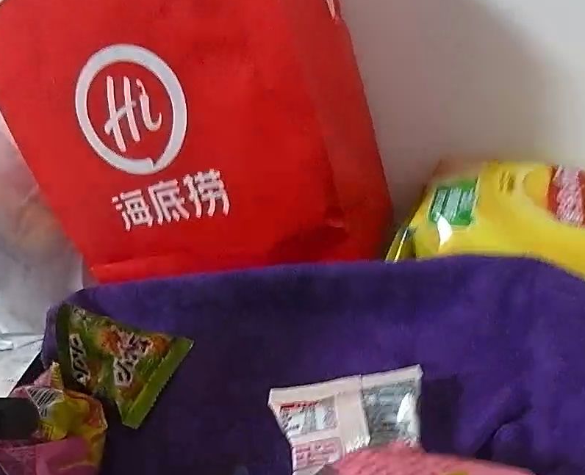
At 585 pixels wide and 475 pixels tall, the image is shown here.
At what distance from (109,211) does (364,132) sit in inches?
7.14

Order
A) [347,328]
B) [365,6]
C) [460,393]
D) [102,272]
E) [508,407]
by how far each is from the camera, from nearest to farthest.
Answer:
1. [508,407]
2. [460,393]
3. [347,328]
4. [365,6]
5. [102,272]

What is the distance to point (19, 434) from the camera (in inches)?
6.32

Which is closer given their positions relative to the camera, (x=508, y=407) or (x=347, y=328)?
(x=508, y=407)

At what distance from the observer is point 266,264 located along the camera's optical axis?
279 millimetres

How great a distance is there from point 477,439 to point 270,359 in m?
0.126

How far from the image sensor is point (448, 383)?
0.625ft

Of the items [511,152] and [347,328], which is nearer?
[347,328]

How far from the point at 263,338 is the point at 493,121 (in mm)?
216

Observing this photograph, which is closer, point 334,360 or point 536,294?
point 536,294

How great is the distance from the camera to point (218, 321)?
0.940ft

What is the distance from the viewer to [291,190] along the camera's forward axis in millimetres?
245

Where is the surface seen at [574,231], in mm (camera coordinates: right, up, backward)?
(155, 11, -220)

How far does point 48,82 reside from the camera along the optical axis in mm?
253

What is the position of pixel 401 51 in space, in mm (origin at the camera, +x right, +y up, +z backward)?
(68, 132, -289)

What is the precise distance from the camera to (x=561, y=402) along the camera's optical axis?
13.4 centimetres

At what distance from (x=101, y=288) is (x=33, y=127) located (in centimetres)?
13.7

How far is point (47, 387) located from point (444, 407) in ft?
0.644

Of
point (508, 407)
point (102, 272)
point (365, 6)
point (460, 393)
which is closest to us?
point (508, 407)

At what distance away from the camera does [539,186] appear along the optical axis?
9.93 inches

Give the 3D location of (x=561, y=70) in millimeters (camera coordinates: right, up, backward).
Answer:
(172, 126, -257)

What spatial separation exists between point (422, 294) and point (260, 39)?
0.505 ft

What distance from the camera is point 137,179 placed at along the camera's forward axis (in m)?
0.280
